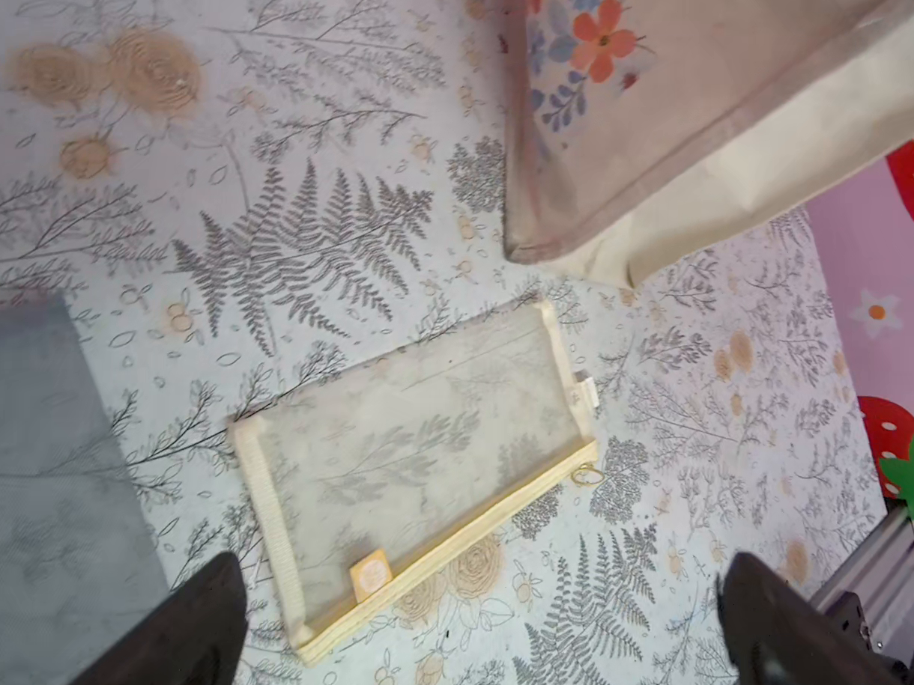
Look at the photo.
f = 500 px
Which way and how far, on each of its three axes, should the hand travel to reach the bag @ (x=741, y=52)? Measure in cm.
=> 12 cm right, 7 cm up, 19 cm forward
